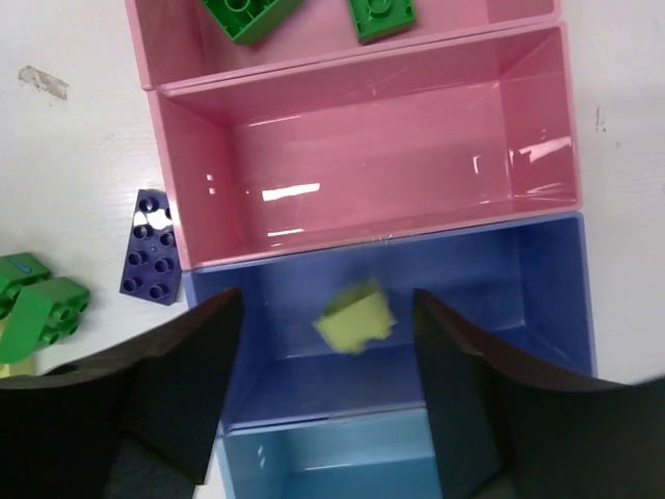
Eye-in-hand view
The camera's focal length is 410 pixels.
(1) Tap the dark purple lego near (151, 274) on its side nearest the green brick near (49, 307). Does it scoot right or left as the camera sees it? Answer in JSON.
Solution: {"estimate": "right"}
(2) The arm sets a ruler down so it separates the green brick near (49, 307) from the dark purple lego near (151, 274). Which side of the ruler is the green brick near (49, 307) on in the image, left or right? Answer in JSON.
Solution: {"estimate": "left"}
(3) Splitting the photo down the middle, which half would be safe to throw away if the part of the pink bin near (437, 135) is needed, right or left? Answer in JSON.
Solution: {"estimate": "left"}
